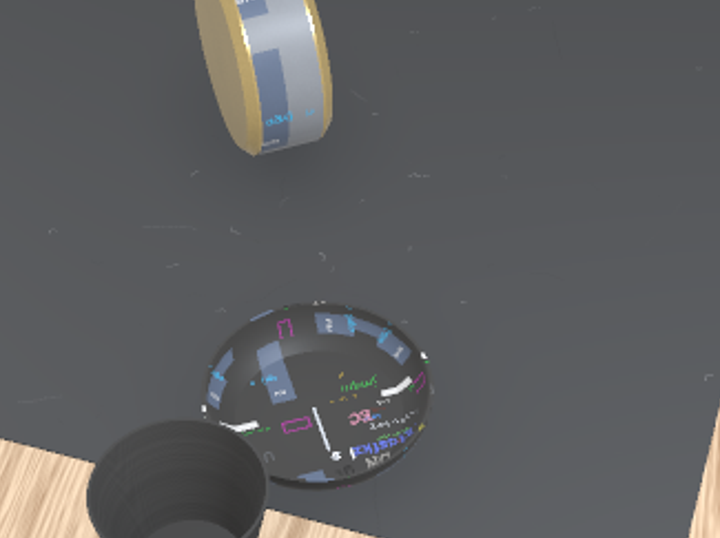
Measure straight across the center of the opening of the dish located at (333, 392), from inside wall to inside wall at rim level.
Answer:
~8 cm
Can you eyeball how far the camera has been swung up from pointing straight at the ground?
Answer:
~44°
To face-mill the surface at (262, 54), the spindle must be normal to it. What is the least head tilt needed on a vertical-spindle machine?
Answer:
~55°
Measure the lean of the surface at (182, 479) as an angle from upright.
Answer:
~13°
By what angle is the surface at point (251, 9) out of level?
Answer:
~31°
